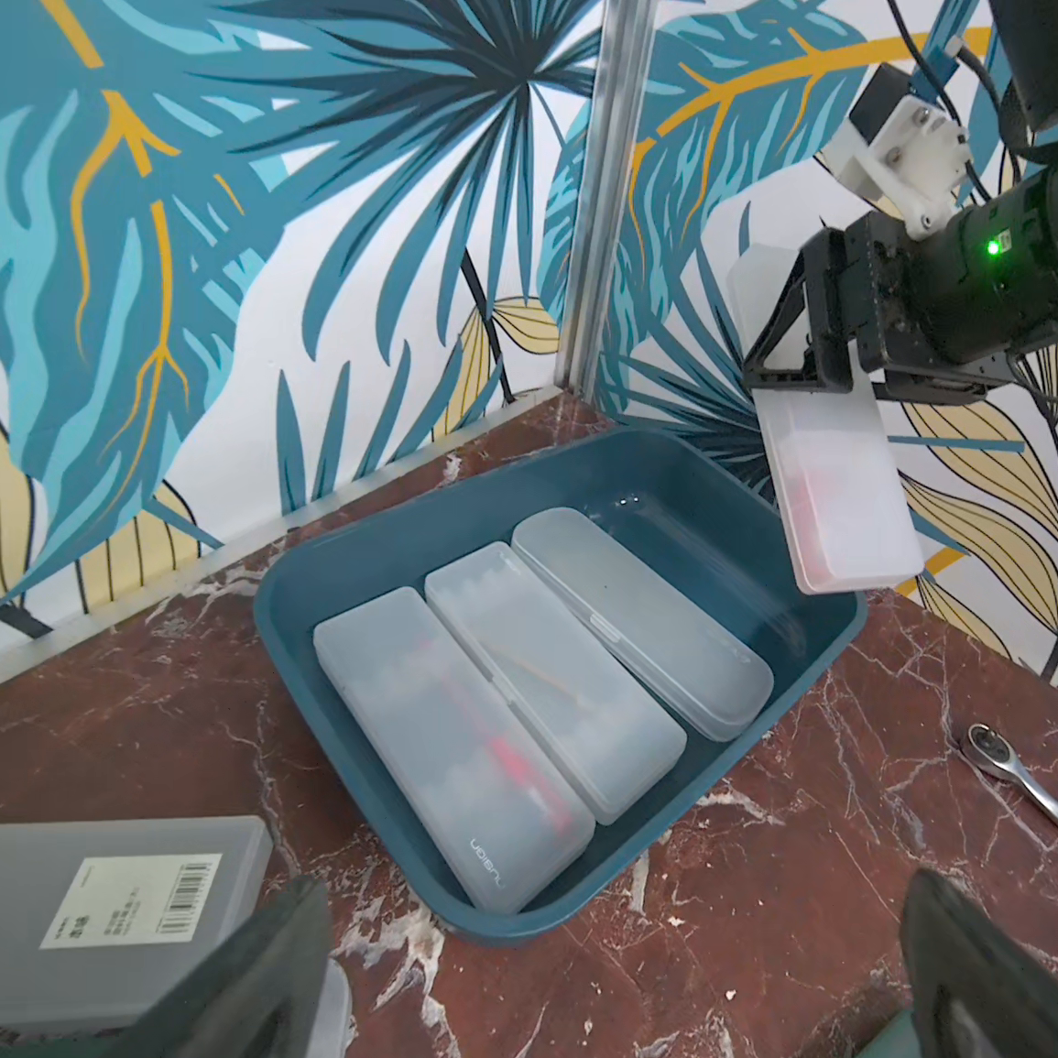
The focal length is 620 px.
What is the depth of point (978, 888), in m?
0.39
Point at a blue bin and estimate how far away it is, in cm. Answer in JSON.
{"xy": [635, 478], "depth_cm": 55.8}
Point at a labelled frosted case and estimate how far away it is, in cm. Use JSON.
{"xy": [598, 723], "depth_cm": 37.4}
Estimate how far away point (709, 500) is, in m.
0.53
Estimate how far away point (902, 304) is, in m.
0.28
